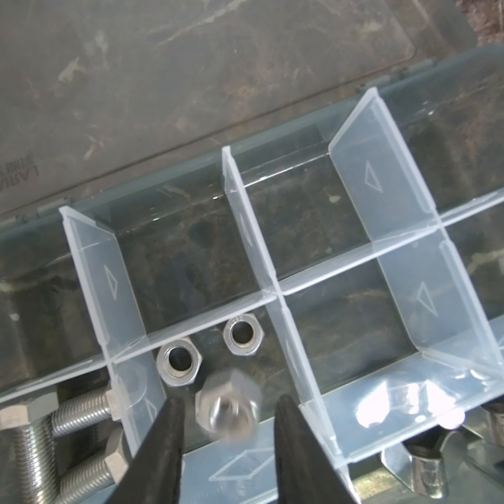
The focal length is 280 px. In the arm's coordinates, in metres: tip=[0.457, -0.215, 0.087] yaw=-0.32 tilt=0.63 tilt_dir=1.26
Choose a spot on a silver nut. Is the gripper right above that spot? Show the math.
Silver nut: at (228, 408)
Spot straight below the gripper: (227, 370)
Gap right in the picture ≈ 0.001 m
Gap up in the picture ≈ -0.015 m
Picture right, in the arm's axes = (cos(yaw), sin(yaw)) = (cos(-0.32), sin(-0.32)) = (0.949, -0.315)
Picture up, in the arm's axes = (-sin(yaw), cos(yaw)) = (0.315, 0.949)
Move = gap right × picture right + gap up × picture up = 0.001 × (0.949, -0.315) + (-0.015) × (0.315, 0.949) = (-0.004, -0.015) m
Goal = tip + move = (0.457, -0.215) + (-0.004, -0.015) = (0.453, -0.230) m
Distance to move = √((-0.004)² + (-0.015)²) = 0.016 m
Lined up (within 0.02 m)? 0.016 < 0.02, so yes
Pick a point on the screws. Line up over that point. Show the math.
Screws: at (34, 436)
Spot straight below the gripper: (227, 370)
Gap right in the picture ≈ -0.093 m
Gap up in the picture ≈ -0.025 m
Picture right, in the arm's axes = (cos(yaw), sin(yaw)) = (cos(-0.32), sin(-0.32)) = (0.949, -0.315)
Picture up, in the arm's axes = (-sin(yaw), cos(yaw)) = (0.315, 0.949)
Move = gap right × picture right + gap up × picture up = -0.093 × (0.949, -0.315) + (-0.025) × (0.315, 0.949) = (-0.096, 0.006) m
Goal = tip + move = (0.457, -0.215) + (-0.096, 0.006) = (0.361, -0.209) m
Distance to move = √((-0.096)² + 0.006²) = 0.096 m
Already lined up (within 0.02 m)? 0.096 ≥ 0.02, so no
